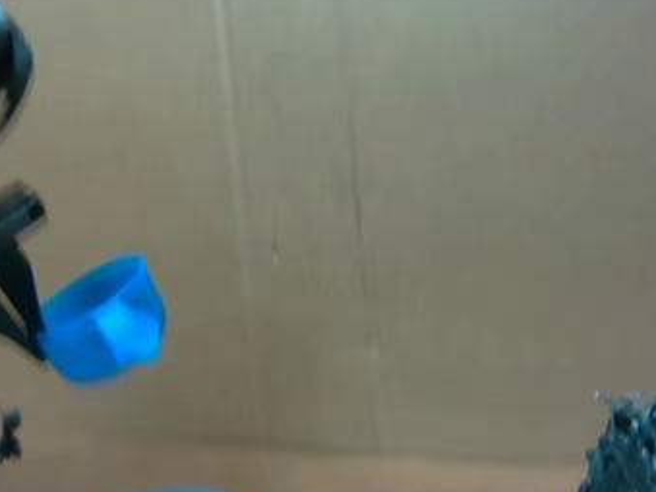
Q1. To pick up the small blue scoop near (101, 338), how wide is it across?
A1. 8 centimeters

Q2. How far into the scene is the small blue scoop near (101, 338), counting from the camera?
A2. 38 centimeters

